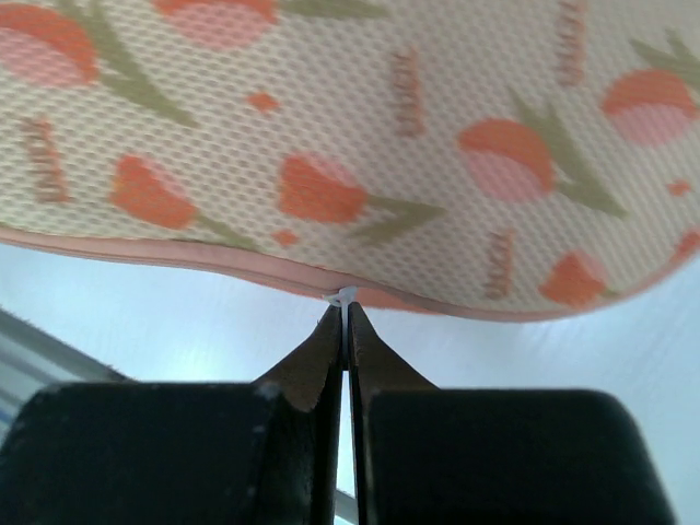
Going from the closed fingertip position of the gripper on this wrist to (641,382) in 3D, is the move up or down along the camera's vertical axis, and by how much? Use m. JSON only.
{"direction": "down", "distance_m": 0.034}

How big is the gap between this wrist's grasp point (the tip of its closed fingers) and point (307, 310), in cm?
6.6

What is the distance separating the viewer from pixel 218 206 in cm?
14.1

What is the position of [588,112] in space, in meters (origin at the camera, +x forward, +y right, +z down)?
(0.148, 0.083, -0.052)

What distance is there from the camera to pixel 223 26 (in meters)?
0.14

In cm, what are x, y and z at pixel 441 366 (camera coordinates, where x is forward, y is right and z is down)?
(20.4, 4.3, 5.0)

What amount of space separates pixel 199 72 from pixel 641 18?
148 millimetres

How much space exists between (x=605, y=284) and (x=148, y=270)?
216mm

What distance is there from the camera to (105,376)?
25.6cm

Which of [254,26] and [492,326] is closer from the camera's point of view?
[254,26]

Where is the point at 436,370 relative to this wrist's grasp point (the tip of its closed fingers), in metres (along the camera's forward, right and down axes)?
(0.055, 0.044, 0.034)

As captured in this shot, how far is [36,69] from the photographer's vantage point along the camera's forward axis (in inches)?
5.48

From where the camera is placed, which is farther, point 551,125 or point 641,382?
point 641,382

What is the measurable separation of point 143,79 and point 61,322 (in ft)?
0.59

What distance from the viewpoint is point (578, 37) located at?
0.467 ft

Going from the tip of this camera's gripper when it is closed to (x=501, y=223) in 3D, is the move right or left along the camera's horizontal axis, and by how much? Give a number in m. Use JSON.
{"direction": "right", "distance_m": 0.055}

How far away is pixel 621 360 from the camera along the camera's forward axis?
0.18m

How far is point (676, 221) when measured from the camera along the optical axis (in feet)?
0.52

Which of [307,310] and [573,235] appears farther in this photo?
[307,310]

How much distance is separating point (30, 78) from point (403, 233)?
5.23 inches

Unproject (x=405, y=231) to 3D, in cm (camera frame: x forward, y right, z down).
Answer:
(14.4, 1.8, -1.0)

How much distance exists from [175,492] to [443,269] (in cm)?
12.8

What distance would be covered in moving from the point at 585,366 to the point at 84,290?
0.863 feet

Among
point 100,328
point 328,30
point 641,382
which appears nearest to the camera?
point 328,30

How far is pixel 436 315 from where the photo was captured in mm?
197

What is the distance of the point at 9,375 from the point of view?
272 millimetres

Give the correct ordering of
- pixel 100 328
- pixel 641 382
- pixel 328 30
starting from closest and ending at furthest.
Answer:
pixel 328 30, pixel 641 382, pixel 100 328
